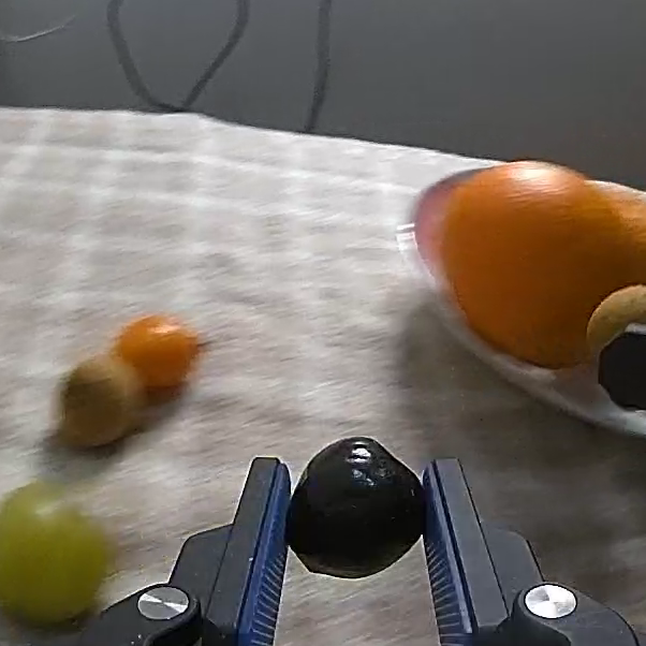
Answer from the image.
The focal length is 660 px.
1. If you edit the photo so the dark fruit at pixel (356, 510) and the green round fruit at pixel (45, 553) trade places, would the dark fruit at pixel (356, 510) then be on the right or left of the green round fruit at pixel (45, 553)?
Left.
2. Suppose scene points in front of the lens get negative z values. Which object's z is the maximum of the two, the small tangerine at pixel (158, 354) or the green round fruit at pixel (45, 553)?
The green round fruit.
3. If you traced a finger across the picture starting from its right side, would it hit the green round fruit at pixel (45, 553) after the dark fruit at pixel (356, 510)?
Yes.
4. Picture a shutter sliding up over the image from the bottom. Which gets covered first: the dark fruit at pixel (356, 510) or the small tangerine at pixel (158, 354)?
The dark fruit.
